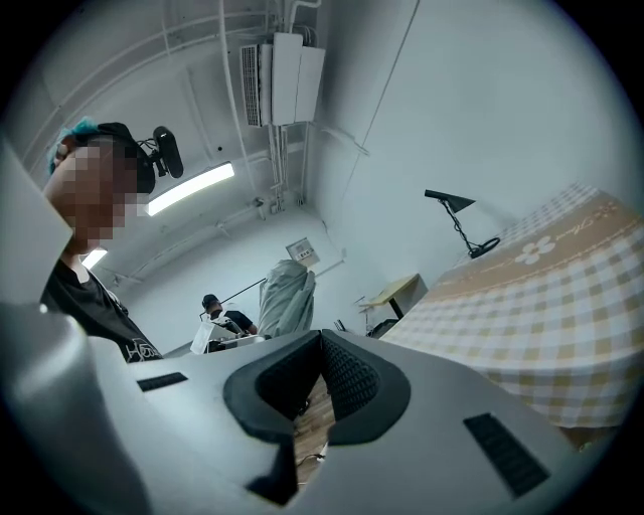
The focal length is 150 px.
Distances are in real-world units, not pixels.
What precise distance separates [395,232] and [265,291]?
1.698m

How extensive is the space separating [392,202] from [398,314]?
1312mm

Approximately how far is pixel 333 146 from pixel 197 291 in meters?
3.248

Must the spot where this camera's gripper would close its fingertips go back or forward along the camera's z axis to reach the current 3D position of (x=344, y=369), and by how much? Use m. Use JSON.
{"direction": "back", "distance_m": 0.032}

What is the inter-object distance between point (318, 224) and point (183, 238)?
2.665 m

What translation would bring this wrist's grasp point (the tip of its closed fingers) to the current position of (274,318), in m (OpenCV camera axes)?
(-0.060, 0.036, 0.096)

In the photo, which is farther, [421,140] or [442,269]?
[442,269]

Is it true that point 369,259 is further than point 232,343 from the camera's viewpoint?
Yes

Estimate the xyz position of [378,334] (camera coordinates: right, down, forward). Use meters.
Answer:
(0.963, 1.309, 2.272)

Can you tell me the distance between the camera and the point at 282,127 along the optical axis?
164.6 cm

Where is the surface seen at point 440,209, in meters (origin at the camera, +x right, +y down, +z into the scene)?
(0.987, -0.383, 1.039)

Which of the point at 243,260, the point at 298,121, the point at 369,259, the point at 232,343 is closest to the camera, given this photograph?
the point at 232,343

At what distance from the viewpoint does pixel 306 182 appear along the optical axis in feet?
9.248

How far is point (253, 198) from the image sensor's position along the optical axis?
272.5 cm

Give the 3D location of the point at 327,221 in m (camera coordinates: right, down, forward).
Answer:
(0.132, -0.686, 3.000)

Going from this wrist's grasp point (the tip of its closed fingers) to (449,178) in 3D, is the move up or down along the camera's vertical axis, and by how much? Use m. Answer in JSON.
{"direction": "up", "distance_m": 0.628}

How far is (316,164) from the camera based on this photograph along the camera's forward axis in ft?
7.726

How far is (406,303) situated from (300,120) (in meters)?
2.766

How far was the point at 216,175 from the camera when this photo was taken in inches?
58.51

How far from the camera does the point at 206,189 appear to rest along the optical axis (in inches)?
79.43

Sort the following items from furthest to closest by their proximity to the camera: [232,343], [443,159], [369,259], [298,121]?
1. [369,259]
2. [298,121]
3. [443,159]
4. [232,343]

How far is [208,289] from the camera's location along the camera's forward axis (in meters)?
2.345

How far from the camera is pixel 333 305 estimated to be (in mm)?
2669

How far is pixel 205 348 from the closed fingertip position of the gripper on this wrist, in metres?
0.227

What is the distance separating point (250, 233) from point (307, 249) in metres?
1.199

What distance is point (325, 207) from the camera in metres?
2.806

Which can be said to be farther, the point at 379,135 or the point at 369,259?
the point at 369,259
